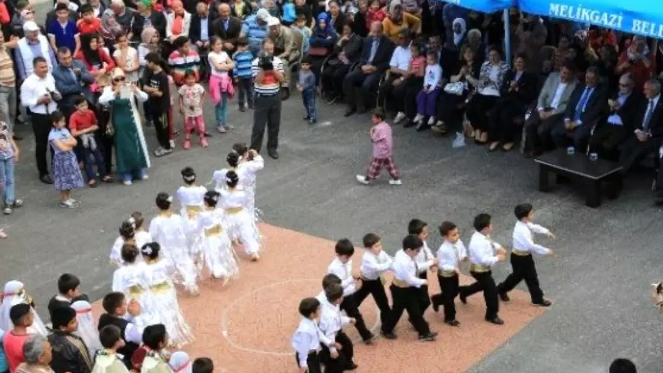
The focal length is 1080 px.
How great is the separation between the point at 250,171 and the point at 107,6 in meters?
8.99

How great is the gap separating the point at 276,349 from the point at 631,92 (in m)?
6.94

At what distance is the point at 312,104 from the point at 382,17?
238cm

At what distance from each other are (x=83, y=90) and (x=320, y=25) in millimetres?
4696

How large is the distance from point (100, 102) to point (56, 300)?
5.89 metres

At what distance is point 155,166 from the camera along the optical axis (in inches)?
640

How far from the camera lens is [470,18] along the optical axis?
18784 millimetres

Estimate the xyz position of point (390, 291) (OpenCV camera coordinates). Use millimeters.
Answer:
(616, 1100, 11294)

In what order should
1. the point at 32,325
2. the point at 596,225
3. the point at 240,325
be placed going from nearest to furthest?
the point at 32,325, the point at 240,325, the point at 596,225

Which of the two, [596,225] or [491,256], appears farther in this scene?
[596,225]

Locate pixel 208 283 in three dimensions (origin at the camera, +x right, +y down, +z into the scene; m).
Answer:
(-1.44, 1.13, 12.58)

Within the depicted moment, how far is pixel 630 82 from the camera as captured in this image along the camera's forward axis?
15.0 meters

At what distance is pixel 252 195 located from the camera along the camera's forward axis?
13.5 meters

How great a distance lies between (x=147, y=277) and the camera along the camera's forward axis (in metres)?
10.7

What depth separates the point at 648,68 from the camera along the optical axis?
15765 mm

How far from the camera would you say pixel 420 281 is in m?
10.7

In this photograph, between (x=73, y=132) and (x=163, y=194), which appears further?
(x=73, y=132)

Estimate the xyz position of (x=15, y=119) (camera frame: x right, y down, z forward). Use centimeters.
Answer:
(-524, -111, 1787)

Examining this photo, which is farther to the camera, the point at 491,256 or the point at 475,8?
the point at 475,8

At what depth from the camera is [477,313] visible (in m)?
11.6

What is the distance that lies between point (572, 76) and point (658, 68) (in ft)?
4.74

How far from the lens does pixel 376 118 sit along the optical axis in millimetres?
14848

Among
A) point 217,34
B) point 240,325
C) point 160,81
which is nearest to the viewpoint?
point 240,325
